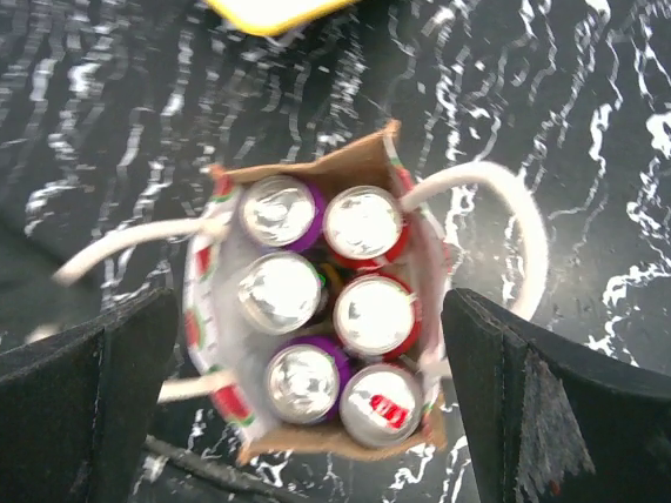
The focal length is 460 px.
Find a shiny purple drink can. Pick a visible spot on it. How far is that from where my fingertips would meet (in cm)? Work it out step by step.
Where the fingertips would meet: pixel (310, 296), depth ≈ 14.9 cm
Shiny purple drink can: pixel (380, 401), depth ≈ 30.0 cm
Forward = object depth − fingertip depth = 30.0 − 14.9 = 15.1 cm
Right of the fingertips ≈ 3.7 cm
Down from the fingertips ≈ 8.5 cm
Total distance = √(forward² + right² + down²) = √(15.1² + 3.7² + 8.5²) = 17.7 cm
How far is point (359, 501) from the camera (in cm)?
42.6
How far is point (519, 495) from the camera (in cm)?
9.3
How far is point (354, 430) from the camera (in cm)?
30.0
